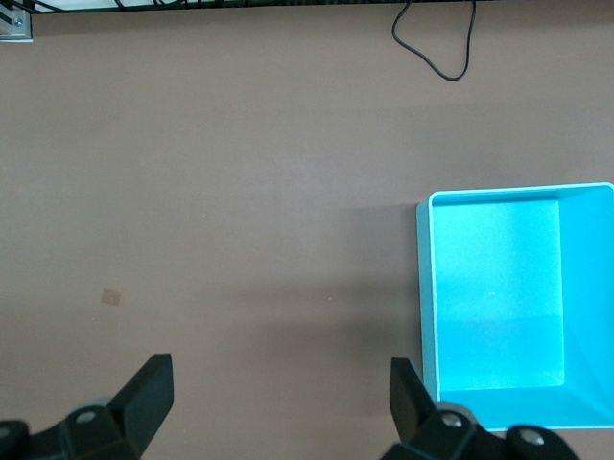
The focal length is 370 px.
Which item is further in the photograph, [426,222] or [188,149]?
[188,149]

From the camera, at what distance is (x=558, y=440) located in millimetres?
96

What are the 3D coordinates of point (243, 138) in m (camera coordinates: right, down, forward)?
(-0.105, -0.147, 0.586)

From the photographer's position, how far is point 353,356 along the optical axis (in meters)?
0.587

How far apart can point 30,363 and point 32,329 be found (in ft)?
0.187

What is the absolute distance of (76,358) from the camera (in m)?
0.600

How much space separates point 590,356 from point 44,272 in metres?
0.847

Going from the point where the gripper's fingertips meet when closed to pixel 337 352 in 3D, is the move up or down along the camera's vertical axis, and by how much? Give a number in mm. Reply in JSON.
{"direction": "down", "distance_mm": 132}

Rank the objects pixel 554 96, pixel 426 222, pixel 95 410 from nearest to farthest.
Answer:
pixel 95 410, pixel 426 222, pixel 554 96

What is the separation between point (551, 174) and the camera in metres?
0.574

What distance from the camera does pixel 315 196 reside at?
58.5 cm

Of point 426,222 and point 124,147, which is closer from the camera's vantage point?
point 426,222

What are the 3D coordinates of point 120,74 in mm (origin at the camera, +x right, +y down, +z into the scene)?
(-303, -253, 590)

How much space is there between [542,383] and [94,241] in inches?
29.48

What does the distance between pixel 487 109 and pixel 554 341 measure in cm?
37.9

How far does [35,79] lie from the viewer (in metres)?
0.594

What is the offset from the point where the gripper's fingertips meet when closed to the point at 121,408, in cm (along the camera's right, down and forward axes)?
(-4.7, -0.5, -5.1)

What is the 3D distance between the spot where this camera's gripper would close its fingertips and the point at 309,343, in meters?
0.441

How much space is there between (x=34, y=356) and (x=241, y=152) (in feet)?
1.561

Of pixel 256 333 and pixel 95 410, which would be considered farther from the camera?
pixel 256 333

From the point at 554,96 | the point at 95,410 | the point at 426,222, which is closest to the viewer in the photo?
the point at 95,410

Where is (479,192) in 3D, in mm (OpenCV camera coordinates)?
(221, -51, 481)

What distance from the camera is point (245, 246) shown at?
1.933ft

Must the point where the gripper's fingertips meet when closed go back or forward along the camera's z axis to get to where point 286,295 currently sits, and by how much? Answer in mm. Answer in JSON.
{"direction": "forward", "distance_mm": 425}

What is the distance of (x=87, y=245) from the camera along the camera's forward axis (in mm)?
596

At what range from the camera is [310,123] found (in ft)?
1.913

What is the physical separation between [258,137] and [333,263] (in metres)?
0.231
